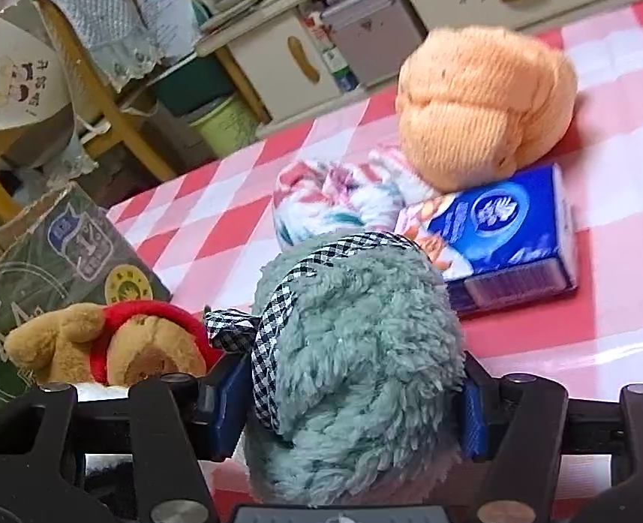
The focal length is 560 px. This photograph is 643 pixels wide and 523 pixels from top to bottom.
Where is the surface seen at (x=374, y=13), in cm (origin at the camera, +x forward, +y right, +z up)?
(113.9, 10.9, 54.0)

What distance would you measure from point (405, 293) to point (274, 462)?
0.049 metres

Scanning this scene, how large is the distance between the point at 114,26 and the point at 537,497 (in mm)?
1516

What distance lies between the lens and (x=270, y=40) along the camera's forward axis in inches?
50.50

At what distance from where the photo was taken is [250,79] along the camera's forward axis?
138.3cm

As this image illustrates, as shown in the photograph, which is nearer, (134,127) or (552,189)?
(552,189)

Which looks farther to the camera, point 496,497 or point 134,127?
point 134,127

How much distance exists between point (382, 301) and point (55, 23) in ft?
4.628

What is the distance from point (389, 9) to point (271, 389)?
3.810 feet

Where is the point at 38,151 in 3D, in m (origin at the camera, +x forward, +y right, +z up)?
(1.410, -0.797, 0.299)

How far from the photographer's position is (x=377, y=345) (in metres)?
0.122

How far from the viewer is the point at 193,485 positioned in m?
0.073

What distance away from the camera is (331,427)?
0.390 ft

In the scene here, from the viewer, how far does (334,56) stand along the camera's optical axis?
4.153 ft

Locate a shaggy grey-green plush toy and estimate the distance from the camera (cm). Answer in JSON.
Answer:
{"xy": [359, 373], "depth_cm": 12.0}

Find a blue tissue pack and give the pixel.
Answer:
(502,230)

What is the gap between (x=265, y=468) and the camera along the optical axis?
0.124 m

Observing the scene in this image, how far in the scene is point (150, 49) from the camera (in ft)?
4.640

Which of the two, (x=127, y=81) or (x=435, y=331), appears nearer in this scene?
(x=435, y=331)
